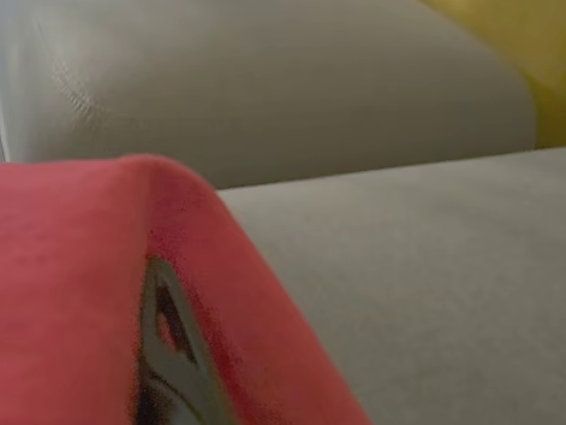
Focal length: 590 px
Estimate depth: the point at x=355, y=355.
31.1 centimetres or so.

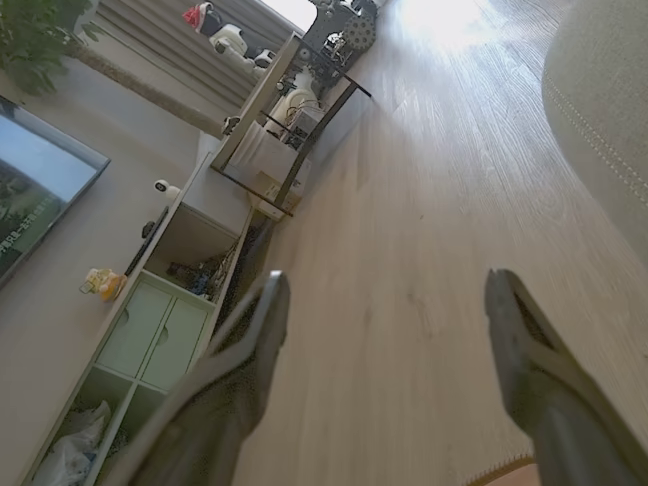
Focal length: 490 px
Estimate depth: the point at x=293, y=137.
283.1 centimetres or so.

